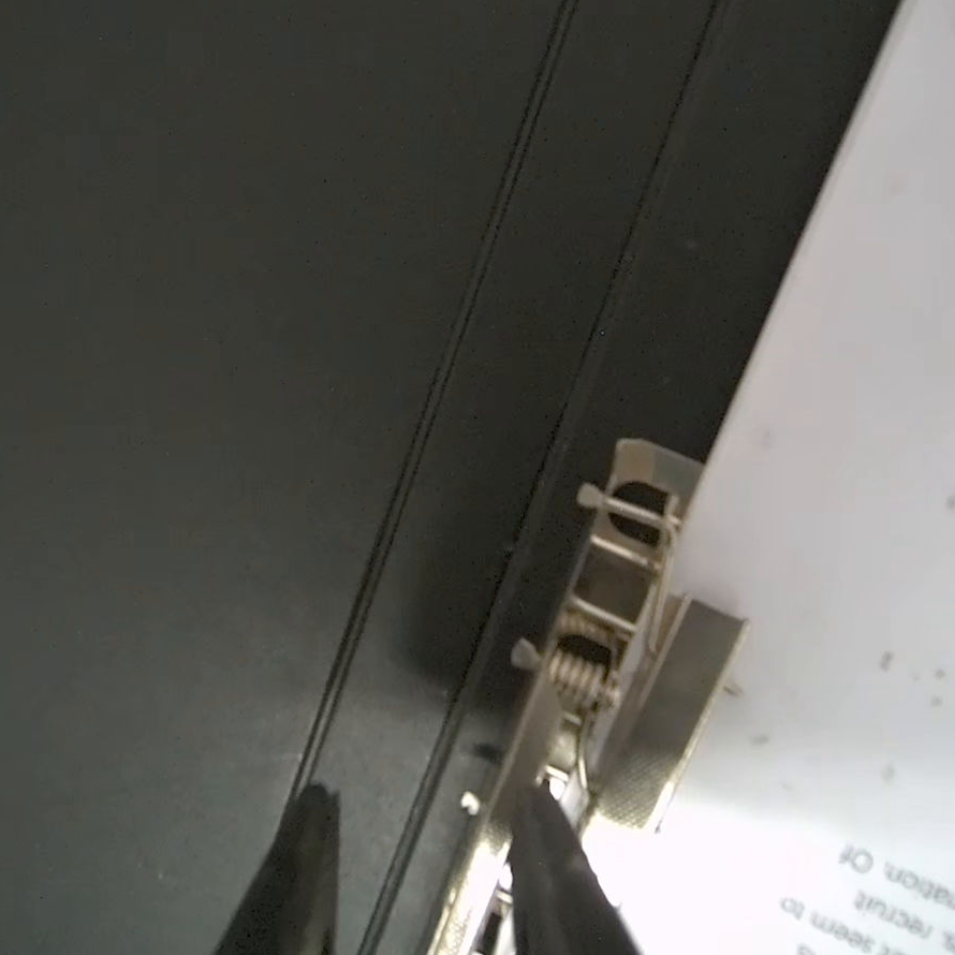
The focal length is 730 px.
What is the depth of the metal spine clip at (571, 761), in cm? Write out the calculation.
Actual size: about 2.5 cm
Opposite edges: (512, 736), (666, 802)
Size in the image = sqrt((666 - 512)^2 + (802 - 736)^2) = 168 px
Distance from the camera = focal length * actual size / size in the image = 730 * 2.5 / 168 = 10.9 cm
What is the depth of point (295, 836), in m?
0.083
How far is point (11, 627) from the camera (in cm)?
12.8
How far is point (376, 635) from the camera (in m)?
0.117
